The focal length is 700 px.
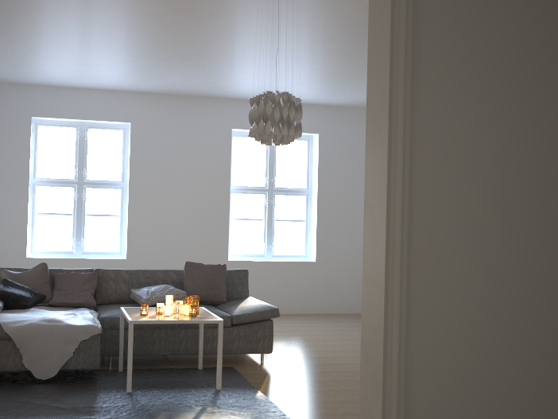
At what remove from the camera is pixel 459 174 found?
1998 mm

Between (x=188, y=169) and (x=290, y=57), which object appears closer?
(x=290, y=57)

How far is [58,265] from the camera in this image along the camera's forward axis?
8.45m

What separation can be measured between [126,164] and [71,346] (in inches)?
164

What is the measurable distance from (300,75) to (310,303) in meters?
3.29

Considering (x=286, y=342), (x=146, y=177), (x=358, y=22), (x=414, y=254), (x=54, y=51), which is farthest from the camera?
(x=146, y=177)

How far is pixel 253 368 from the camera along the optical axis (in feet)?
19.2

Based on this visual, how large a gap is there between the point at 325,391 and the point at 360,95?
453 cm

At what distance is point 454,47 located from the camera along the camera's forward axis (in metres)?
2.00

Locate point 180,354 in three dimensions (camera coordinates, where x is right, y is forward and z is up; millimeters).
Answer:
(-818, 5800, -1202)

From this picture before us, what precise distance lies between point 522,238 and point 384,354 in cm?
53

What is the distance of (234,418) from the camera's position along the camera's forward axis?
4.35 metres

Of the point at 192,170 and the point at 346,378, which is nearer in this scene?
the point at 346,378

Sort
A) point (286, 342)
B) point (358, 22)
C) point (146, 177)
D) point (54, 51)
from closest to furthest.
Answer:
point (358, 22) → point (54, 51) → point (286, 342) → point (146, 177)

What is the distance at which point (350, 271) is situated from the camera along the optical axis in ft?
31.6

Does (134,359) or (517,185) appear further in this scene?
(134,359)

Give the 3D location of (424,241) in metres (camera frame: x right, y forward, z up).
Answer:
(0.40, 1.96, -0.09)

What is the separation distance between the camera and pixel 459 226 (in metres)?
2.00

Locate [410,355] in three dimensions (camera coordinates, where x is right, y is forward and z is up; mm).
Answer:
(355, 1949, -396)

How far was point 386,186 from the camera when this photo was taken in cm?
193

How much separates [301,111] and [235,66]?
276cm

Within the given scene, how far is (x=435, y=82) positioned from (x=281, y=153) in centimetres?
765

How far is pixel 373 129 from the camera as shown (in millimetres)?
2025
